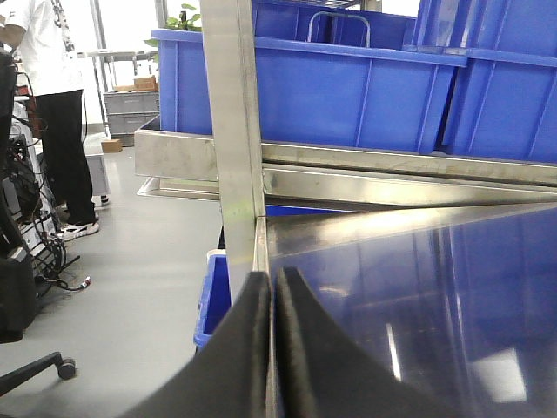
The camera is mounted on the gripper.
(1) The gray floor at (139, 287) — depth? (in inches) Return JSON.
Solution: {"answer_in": 72}
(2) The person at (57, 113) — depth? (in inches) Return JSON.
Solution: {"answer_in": 84}
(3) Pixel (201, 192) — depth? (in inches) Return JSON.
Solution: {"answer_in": 27}
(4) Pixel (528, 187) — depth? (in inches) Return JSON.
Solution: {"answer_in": 26}
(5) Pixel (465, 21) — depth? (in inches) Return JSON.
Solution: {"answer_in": 28}
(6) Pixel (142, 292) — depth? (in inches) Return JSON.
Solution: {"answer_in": 71}
